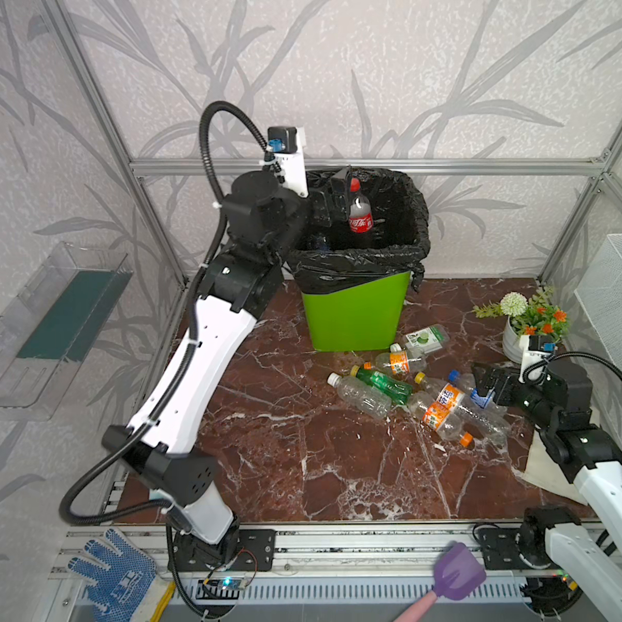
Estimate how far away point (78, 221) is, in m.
0.81
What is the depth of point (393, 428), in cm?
91.9
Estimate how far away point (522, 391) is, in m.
0.69
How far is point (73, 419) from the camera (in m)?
0.80
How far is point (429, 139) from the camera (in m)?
0.95
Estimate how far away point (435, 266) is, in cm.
125.7
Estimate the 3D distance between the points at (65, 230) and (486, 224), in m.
1.07
